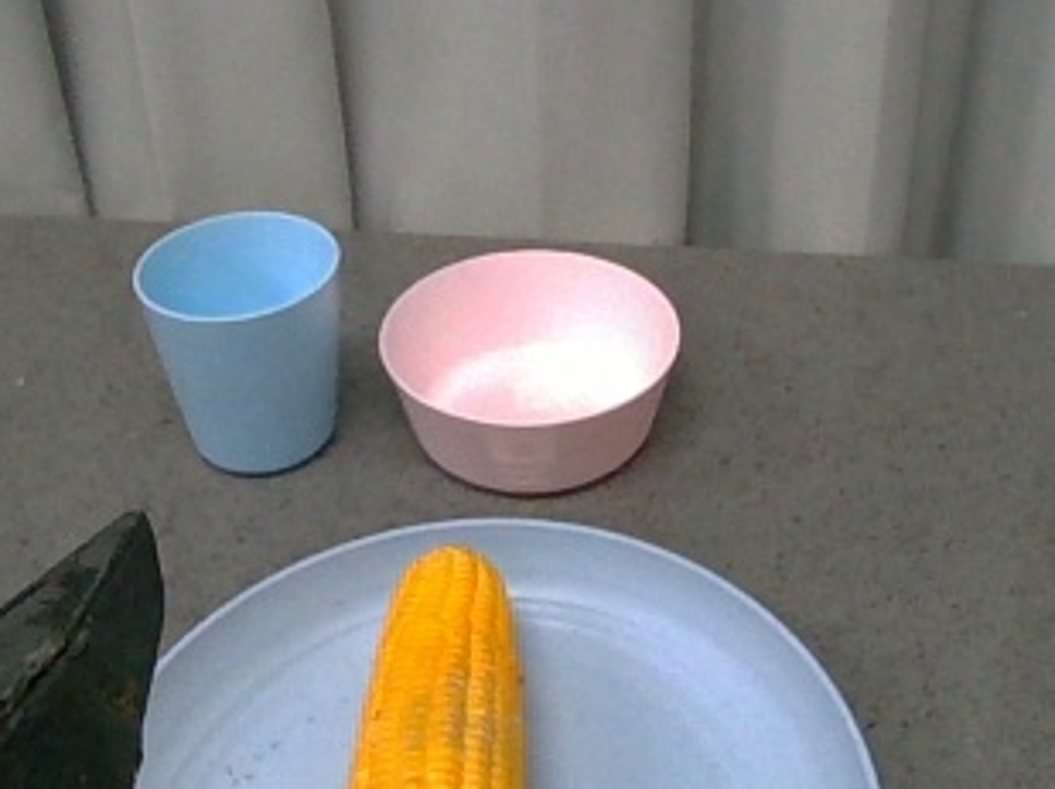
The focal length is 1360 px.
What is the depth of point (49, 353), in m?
0.608
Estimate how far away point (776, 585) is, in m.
0.483
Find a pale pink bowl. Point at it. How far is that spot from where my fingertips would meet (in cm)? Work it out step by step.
Where the fingertips would meet: pixel (689, 547), depth ≈ 10.0 cm
Pale pink bowl: pixel (530, 353), depth ≈ 59.0 cm
Forward = object depth - fingertip depth = 59.0 - 10.0 = 49.0 cm
Right of the fingertips ≈ -3.0 cm
Down from the fingertips ≈ 2.6 cm
Straight-line distance = √(forward² + right² + down²) = √(49.0² + (-3.0)² + 2.6²) = 49.2 cm
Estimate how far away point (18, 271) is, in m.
0.668
